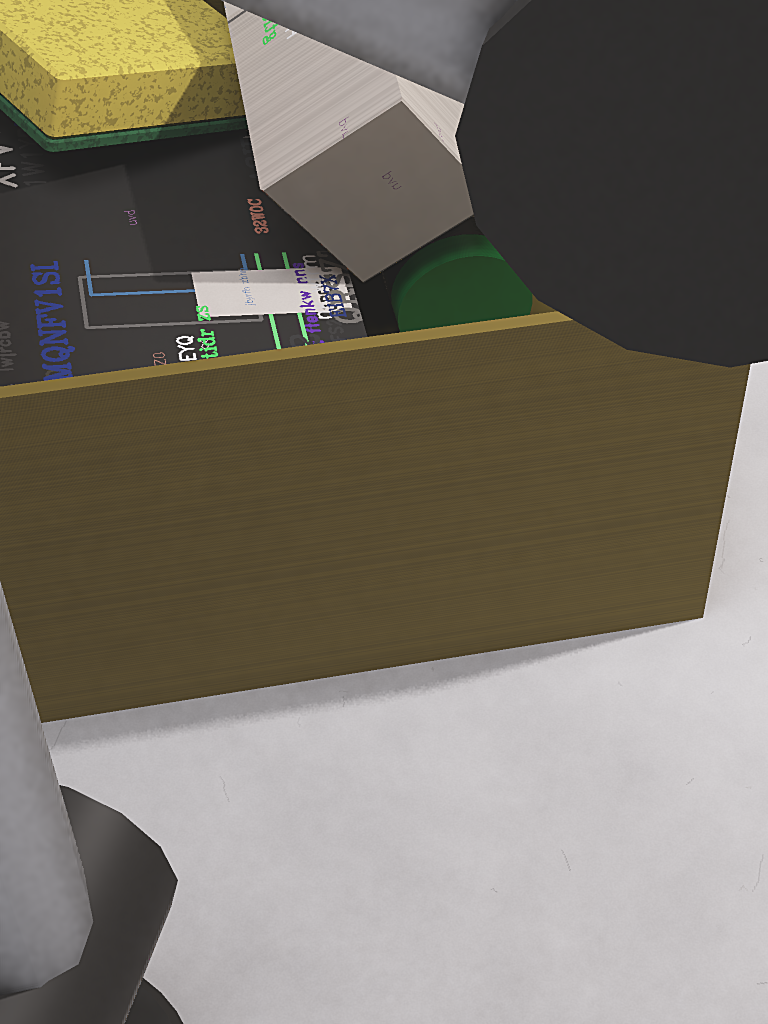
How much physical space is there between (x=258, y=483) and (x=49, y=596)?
0.289ft

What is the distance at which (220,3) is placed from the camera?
97.4 centimetres

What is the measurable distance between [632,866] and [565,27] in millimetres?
468

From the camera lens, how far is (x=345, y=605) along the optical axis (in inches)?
28.29

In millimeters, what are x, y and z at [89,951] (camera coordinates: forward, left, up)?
(521, 80, -119)

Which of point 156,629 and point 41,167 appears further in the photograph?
point 41,167

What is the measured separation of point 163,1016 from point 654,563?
0.257 meters

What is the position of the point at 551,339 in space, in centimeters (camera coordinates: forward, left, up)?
(64.0, -5.6, 5.7)

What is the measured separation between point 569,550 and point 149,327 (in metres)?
0.198

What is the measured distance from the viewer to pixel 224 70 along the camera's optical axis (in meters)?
0.846

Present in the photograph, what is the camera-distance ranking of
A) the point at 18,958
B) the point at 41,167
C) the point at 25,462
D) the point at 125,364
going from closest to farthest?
the point at 18,958 → the point at 25,462 → the point at 125,364 → the point at 41,167

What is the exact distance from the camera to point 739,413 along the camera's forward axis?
0.684m

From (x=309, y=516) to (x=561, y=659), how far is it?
134 mm

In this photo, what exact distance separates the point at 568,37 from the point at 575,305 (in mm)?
49

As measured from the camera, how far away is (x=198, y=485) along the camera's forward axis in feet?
2.154

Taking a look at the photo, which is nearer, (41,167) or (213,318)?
(213,318)

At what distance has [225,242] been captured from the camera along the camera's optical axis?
0.827m

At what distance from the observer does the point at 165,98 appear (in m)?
0.834

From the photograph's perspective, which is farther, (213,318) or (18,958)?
(213,318)

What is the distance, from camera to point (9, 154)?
2.801 ft

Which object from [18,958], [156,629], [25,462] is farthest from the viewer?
[156,629]

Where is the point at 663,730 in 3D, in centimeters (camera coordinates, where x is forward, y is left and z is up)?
(73.1, -10.6, -8.3)

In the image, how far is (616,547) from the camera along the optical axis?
2.380 feet
